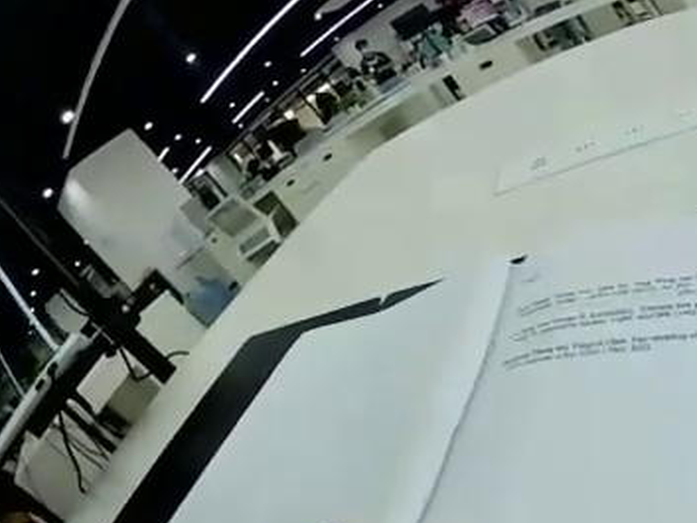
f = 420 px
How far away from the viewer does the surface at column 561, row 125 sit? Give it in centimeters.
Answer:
Roughly 35.5cm.
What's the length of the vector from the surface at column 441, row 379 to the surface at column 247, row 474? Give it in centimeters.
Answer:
Just about 12.2cm.
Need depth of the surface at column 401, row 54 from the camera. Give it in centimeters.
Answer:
513.9cm or so.
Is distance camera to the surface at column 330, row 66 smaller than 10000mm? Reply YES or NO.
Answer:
YES
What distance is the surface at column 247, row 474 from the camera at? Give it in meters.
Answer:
Depth: 0.203m.
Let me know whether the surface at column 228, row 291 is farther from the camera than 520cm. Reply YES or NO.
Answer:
NO
